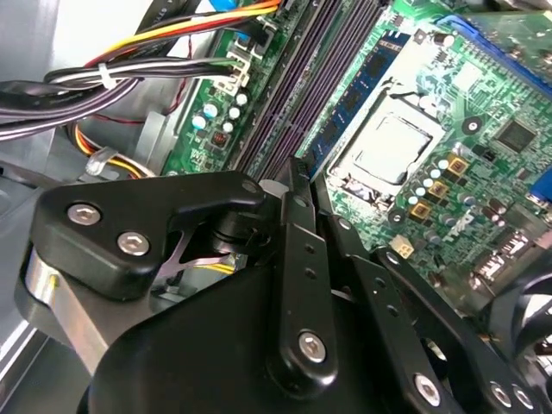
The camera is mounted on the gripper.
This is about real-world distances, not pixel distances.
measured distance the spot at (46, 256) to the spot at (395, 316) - 7.9 cm
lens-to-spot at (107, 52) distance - 13.4 cm
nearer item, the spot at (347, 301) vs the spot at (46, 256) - The spot at (46, 256)
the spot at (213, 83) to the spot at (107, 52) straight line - 6.3 cm
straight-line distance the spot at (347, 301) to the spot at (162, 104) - 16.9 cm
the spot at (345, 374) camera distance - 7.0 cm
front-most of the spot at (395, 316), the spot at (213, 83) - The spot at (395, 316)
